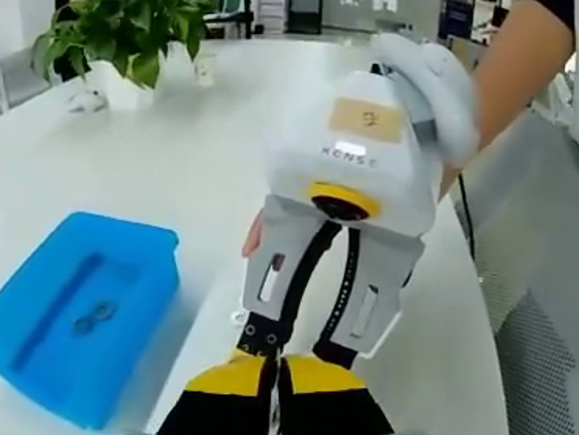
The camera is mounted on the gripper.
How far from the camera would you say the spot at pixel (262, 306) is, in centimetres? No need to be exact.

17 centimetres.

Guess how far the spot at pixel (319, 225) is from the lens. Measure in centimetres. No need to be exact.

17 centimetres.

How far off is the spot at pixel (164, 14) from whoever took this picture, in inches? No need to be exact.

20 inches.

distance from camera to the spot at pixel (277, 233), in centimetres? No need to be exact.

17 centimetres.

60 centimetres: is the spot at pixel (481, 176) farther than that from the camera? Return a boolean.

False

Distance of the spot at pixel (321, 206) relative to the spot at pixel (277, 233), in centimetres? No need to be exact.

5 centimetres.

